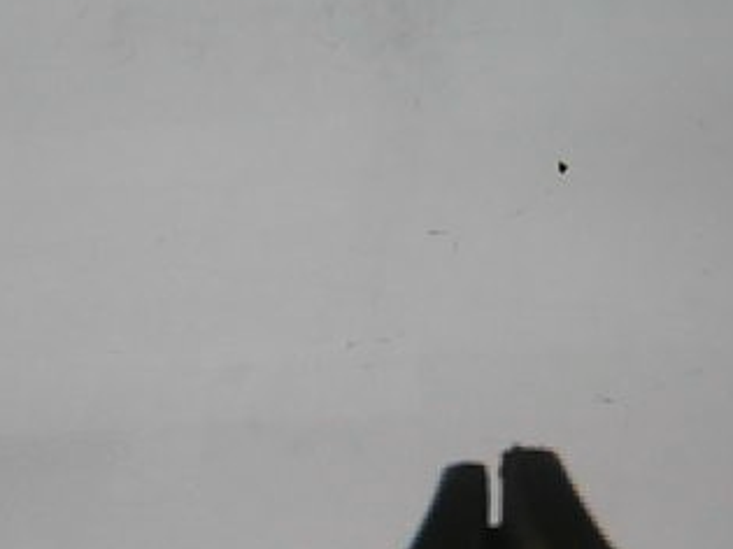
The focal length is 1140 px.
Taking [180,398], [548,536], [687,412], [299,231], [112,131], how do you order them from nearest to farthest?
[548,536]
[687,412]
[180,398]
[299,231]
[112,131]

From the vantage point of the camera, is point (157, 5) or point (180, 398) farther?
point (157, 5)

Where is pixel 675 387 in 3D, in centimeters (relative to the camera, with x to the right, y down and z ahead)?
(11.0, 4.0, 40.1)

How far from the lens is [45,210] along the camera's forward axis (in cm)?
47.4

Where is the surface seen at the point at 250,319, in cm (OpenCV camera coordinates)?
(-4.3, 1.7, 43.7)

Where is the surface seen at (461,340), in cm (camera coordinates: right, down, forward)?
(3.5, 2.4, 42.1)

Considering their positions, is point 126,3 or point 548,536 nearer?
point 548,536

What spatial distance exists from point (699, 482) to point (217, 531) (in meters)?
0.164

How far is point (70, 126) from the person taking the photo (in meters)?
0.494

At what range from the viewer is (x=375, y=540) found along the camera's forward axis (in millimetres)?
389

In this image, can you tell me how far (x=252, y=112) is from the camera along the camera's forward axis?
0.487 metres

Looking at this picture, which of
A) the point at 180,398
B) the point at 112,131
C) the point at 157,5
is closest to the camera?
the point at 180,398

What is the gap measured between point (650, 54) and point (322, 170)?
0.486 ft

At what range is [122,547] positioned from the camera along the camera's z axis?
40.0 centimetres

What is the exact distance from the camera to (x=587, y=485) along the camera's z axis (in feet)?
1.273

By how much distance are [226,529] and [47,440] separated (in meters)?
0.075

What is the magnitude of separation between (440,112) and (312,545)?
0.607 feet

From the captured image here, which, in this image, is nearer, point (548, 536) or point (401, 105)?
point (548, 536)

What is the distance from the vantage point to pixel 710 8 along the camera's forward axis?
1.593 ft

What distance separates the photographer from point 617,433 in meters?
0.396

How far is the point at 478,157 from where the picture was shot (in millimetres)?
461

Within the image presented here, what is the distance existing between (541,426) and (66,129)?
237 millimetres
